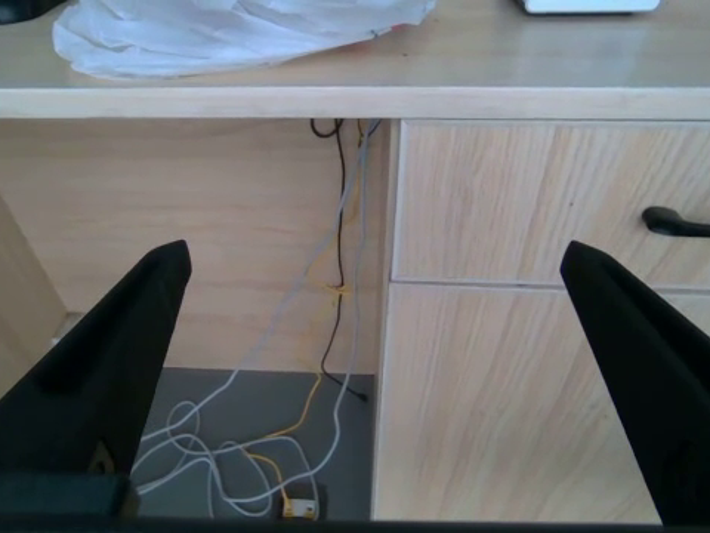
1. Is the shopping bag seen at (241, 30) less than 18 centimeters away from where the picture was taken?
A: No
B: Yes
A
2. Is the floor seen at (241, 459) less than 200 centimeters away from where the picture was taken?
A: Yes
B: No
A
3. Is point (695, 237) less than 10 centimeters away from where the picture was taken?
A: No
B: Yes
A
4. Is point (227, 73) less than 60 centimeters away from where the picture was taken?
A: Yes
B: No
A
